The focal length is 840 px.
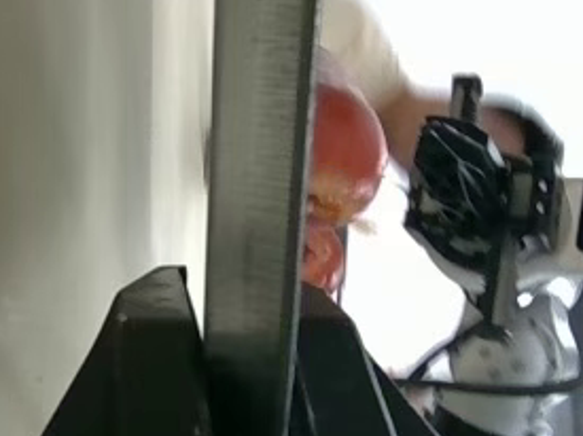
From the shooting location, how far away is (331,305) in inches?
3.19

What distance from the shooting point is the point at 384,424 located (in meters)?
0.066

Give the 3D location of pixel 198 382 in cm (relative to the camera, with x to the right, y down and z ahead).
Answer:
(-0.8, 1.3, 6.8)

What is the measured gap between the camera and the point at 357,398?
0.225 feet

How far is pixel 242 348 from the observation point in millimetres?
67

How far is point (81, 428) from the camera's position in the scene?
0.215 ft

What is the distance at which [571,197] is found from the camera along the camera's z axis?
0.438 meters

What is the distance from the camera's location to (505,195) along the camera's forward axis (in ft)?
1.474

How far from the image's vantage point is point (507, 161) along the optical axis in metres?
0.458

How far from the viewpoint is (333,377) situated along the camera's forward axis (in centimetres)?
7.1

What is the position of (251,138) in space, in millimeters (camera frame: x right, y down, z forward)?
(-3, -6, 64)
